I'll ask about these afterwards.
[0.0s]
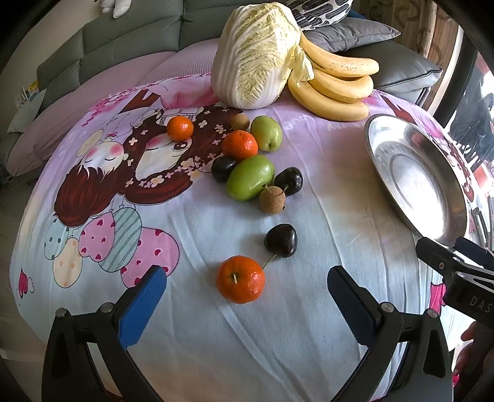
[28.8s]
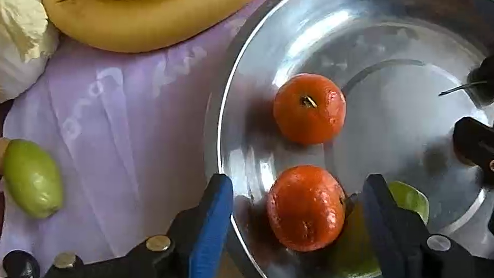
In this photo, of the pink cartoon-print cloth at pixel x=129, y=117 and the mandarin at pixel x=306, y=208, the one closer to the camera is the mandarin.
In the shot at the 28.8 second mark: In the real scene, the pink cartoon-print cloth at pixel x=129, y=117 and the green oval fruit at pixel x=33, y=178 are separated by 3 in, point to point.
